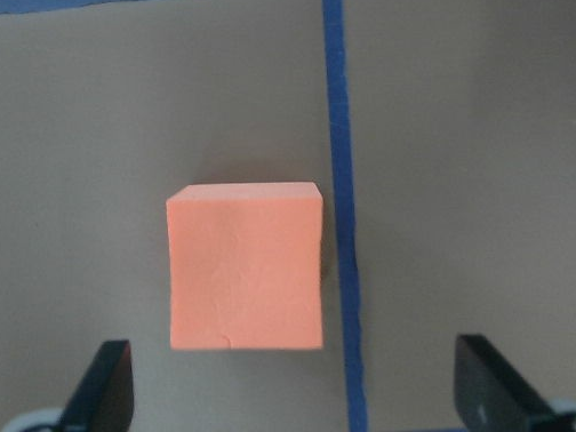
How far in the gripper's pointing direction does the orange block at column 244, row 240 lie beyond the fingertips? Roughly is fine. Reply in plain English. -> In the pointing direction, the distance still to close between the jaws and the orange block at column 244, row 240 is 0.05 m.
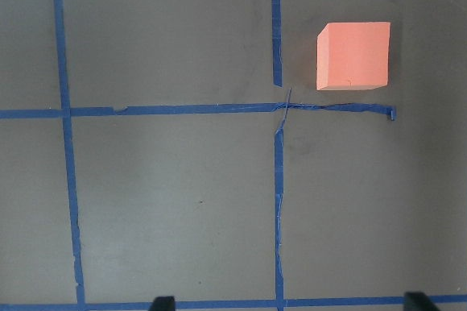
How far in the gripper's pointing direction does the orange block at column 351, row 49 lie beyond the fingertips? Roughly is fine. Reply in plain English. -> In the pointing direction, the distance still to close between the jaws and the orange block at column 351, row 49 is 0.22 m.
